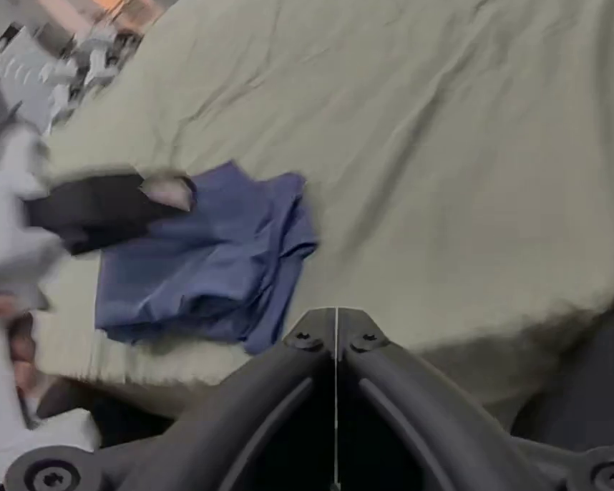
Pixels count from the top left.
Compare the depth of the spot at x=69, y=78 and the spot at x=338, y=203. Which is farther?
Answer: spot at x=69, y=78
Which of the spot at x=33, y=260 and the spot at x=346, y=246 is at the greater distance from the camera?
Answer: spot at x=346, y=246
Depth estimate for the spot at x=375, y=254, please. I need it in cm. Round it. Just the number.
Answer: 30
